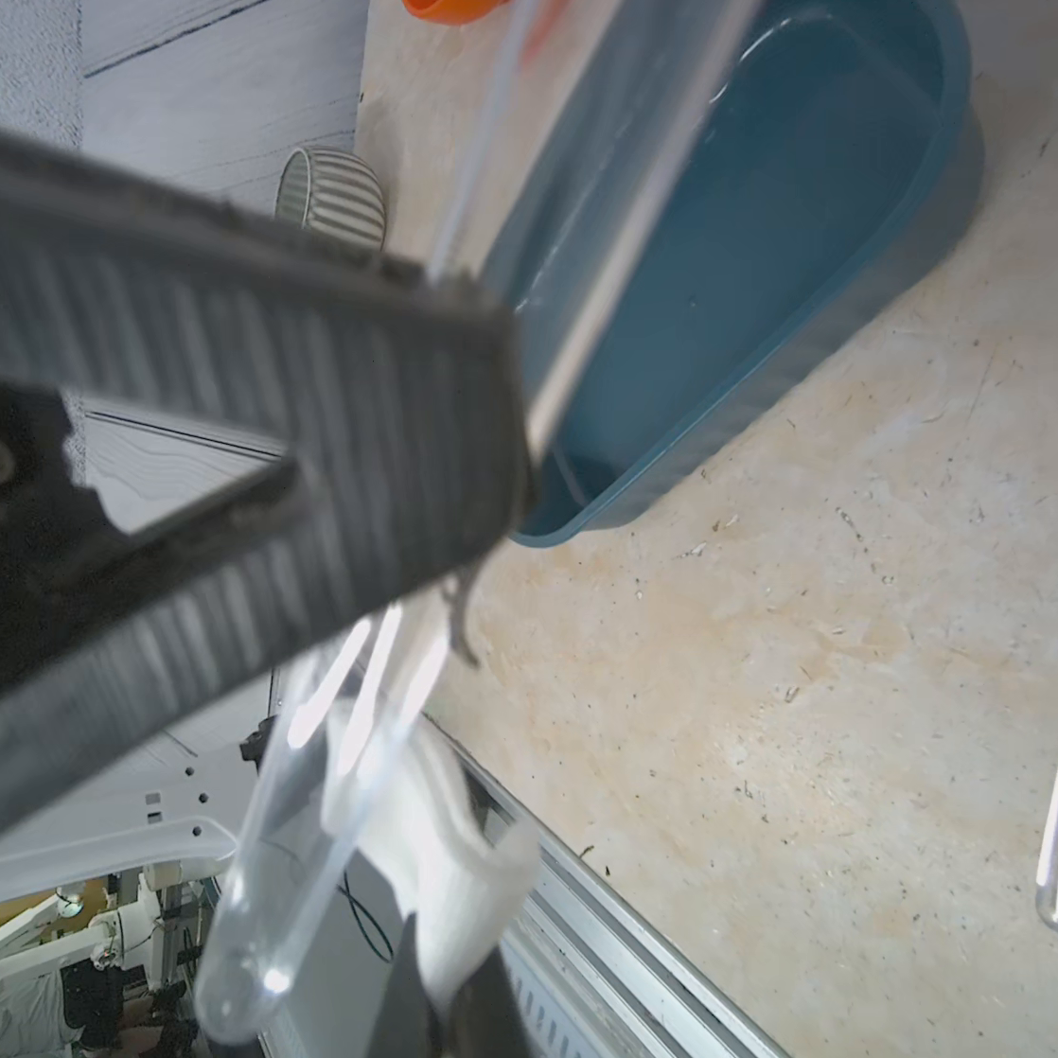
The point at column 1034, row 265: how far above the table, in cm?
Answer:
0.0 centimeters.
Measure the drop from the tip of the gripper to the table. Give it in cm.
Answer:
23.2 centimeters.
